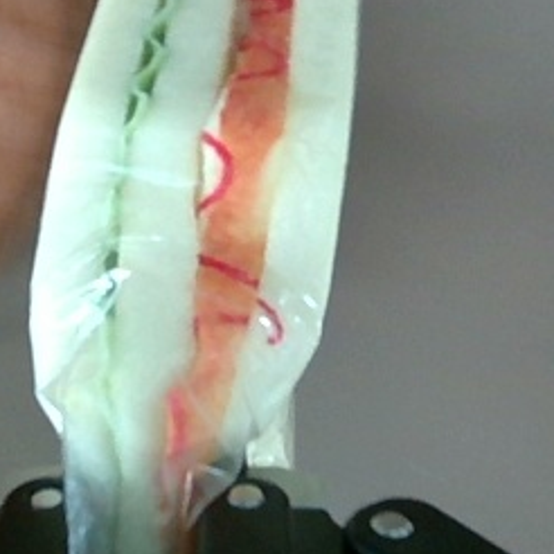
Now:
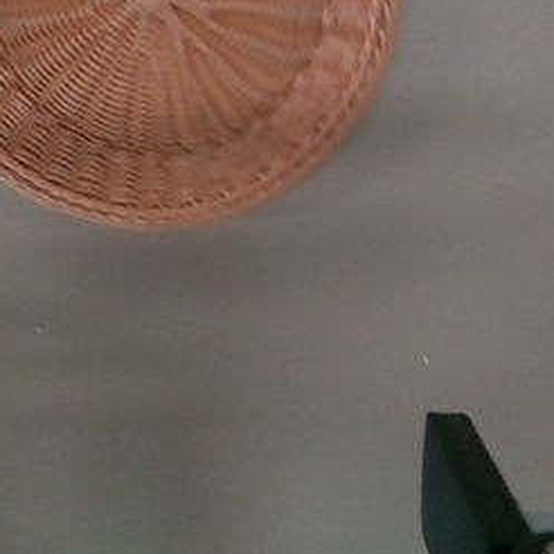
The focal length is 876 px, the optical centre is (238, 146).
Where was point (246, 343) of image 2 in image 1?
out of view
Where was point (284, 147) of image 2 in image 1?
out of view
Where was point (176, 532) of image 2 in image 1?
out of view
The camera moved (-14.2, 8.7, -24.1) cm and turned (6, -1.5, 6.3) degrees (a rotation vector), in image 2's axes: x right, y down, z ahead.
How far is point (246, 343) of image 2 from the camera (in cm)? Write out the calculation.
In image 1: out of view, so can't triangulate
Depth ≈ 62.1 cm
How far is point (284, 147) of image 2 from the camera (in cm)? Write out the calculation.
In image 1: out of view, so can't triangulate
Depth ≈ 54.9 cm
